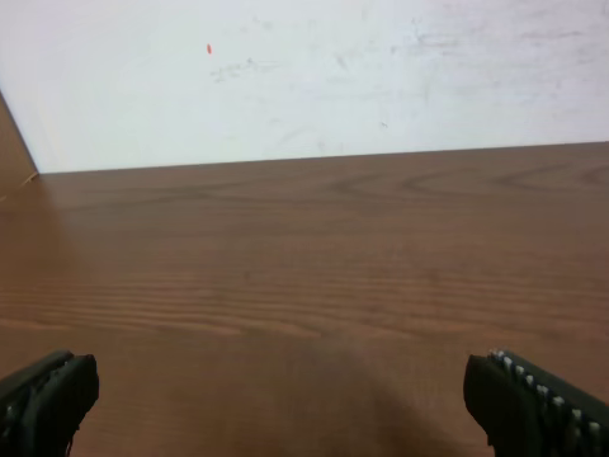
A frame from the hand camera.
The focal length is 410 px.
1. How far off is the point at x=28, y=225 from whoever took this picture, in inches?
Approx. 21 inches
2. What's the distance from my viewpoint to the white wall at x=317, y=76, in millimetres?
Approx. 561 millimetres
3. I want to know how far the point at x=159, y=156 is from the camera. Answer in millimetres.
Approx. 648 millimetres
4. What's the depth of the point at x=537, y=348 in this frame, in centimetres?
Approx. 30 centimetres
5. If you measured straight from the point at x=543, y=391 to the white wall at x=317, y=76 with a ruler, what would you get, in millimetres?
Approx. 540 millimetres
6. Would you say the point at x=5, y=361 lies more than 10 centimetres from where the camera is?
Yep
